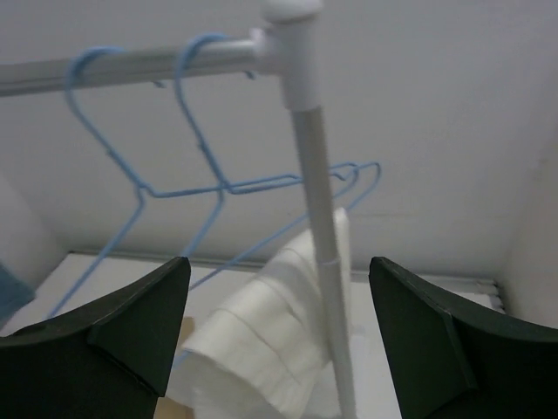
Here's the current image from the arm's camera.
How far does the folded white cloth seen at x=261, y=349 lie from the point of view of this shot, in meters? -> From where the picture was taken, the folded white cloth seen at x=261, y=349 is about 0.305 m away.
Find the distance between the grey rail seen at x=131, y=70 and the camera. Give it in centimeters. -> The distance between the lens and the grey rail seen at x=131, y=70 is 19.1 cm.
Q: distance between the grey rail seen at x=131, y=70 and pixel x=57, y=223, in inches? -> The distance from the grey rail seen at x=131, y=70 to pixel x=57, y=223 is 38.6 in.
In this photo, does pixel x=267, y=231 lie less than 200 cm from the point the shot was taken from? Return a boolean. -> True
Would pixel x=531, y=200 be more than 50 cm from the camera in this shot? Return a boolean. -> True
